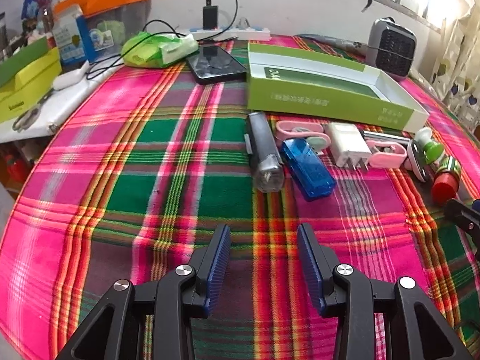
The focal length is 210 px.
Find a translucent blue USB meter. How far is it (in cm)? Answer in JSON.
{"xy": [314, 179], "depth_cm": 14.7}
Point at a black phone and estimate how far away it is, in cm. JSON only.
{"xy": [211, 65], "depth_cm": 29.2}
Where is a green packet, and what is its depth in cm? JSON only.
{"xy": [159, 51], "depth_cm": 27.0}
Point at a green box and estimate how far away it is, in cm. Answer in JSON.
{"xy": [322, 81], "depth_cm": 29.0}
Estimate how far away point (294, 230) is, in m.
0.135
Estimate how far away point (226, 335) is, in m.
0.088
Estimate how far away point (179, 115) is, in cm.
21.1
